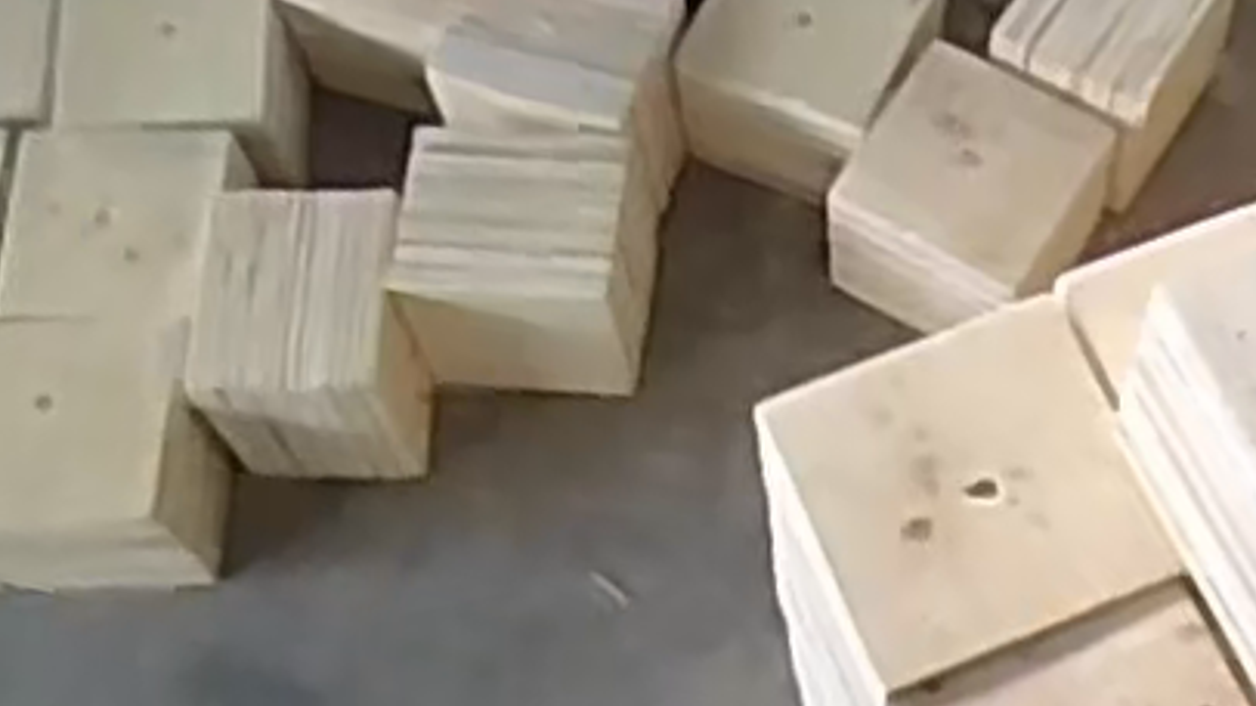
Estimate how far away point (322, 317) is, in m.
0.82
